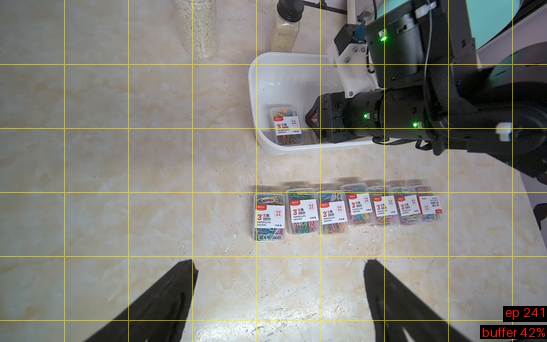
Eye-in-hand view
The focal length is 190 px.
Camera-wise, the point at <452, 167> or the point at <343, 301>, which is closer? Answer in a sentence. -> The nearer to the camera, of the point at <452, 167> and the point at <343, 301>, is the point at <343, 301>.
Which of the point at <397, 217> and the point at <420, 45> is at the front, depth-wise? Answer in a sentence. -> The point at <397, 217> and the point at <420, 45> differ in depth, and the closer of them is the point at <420, 45>.
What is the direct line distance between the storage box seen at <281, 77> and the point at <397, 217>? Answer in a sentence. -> The storage box seen at <281, 77> and the point at <397, 217> sit about 32.2 centimetres from each other.
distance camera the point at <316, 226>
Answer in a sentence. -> The camera's distance to the point at <316, 226> comes out to 30.8 centimetres.
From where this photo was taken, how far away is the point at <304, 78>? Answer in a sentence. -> The distance from the camera to the point at <304, 78> is 38.2 centimetres.
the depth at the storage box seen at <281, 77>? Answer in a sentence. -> The distance from the camera to the storage box seen at <281, 77> is 36.7 centimetres.
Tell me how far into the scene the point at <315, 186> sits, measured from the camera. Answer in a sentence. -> The point at <315, 186> sits 34.9 centimetres from the camera.
